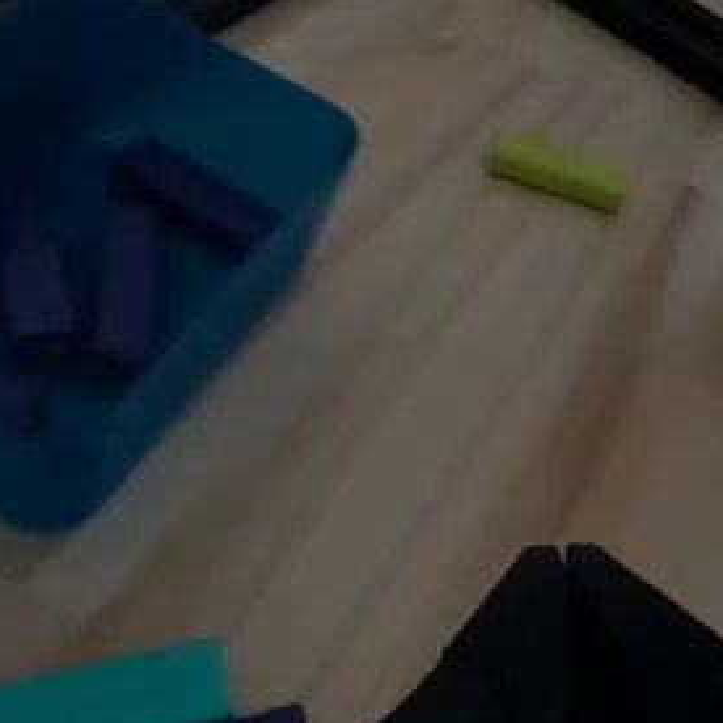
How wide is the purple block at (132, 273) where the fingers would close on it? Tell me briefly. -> Best guess: 2.2 centimetres.
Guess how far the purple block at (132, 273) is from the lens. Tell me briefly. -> Roughly 31.3 centimetres.
